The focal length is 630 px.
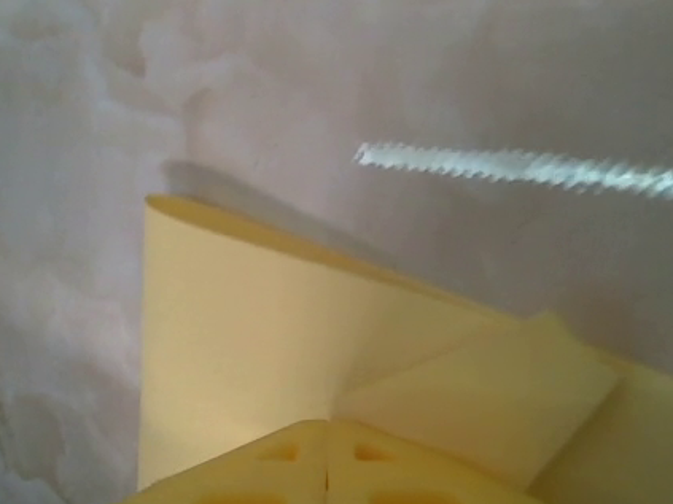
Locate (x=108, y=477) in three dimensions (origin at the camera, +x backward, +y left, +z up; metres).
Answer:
(-0.144, 0.052, -0.051)

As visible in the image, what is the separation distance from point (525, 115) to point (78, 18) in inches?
3.64

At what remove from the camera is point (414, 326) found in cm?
8.3

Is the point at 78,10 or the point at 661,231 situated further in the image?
the point at 78,10

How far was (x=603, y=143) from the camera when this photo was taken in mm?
69

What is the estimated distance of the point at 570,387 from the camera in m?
0.072

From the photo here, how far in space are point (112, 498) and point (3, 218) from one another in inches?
2.83

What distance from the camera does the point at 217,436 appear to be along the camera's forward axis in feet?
0.368

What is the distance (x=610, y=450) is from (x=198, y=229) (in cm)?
6.7

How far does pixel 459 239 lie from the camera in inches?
3.23

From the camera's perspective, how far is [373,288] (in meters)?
0.085

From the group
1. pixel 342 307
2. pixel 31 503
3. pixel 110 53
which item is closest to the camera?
pixel 342 307

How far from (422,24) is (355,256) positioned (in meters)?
0.034

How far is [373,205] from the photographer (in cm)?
8.9

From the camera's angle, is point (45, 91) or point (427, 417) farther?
point (45, 91)

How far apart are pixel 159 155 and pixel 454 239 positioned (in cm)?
5.9

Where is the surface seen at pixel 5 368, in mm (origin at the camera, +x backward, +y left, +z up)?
(-166, 88, -31)

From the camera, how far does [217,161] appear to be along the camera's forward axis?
4.14 inches

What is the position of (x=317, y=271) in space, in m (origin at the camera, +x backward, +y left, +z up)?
(-0.089, 0.003, -0.003)

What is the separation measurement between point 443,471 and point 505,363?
15mm

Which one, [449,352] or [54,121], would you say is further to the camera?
[54,121]

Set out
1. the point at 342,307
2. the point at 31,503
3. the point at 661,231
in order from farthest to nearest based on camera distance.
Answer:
the point at 31,503
the point at 342,307
the point at 661,231

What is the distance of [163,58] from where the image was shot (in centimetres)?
10.9
